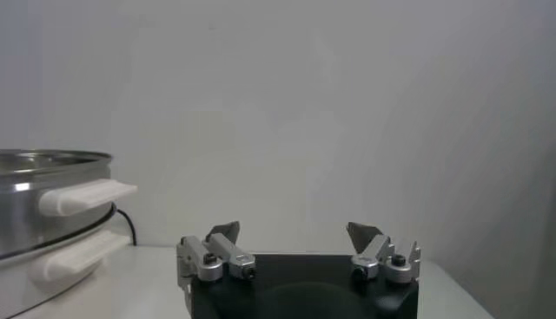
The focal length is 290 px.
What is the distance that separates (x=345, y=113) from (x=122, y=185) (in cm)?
39.6

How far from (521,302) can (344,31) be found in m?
0.62

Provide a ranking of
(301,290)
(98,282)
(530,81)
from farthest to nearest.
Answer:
(530,81) > (98,282) > (301,290)

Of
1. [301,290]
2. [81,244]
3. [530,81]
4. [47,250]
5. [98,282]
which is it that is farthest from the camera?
[530,81]

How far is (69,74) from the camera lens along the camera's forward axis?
60.2 cm

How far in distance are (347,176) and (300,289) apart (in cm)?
44.1

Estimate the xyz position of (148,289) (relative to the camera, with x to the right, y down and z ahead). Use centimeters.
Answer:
(-21.7, 20.9, 45.9)

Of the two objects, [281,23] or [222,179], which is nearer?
[281,23]

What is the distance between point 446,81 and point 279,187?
37.2 cm

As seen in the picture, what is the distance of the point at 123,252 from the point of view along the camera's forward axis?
1.935 ft

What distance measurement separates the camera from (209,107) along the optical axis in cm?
58.1

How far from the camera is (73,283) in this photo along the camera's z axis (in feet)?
0.98

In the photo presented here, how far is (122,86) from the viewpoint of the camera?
0.59 meters

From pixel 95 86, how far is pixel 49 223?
440 millimetres

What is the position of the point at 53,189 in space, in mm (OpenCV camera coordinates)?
(-213, 27, 263)

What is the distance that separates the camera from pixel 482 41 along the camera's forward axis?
0.50m

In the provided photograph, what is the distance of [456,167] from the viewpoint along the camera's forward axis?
0.53m

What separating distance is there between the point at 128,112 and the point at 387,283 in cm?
61.4

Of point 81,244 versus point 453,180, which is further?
point 453,180

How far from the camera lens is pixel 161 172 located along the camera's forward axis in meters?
0.61

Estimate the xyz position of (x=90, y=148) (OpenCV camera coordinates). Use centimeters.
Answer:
(-41.6, -2.6, 61.6)

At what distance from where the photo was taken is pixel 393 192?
1.811 feet

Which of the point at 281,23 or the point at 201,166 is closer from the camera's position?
the point at 281,23
